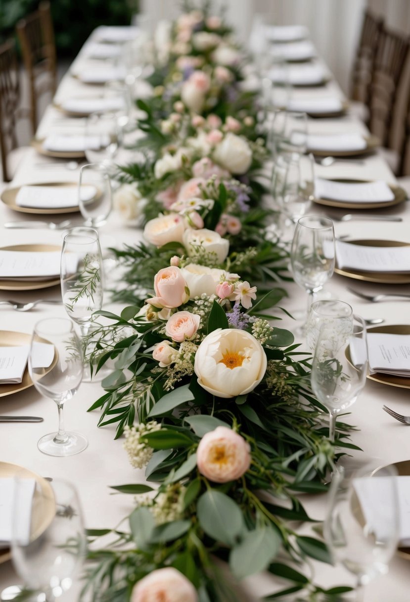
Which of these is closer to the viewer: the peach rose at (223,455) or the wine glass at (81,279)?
The peach rose
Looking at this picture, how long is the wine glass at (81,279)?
0.22 m
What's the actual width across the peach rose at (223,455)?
0.06 m
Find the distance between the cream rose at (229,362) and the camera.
1.34 m
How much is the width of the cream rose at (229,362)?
0.09 m
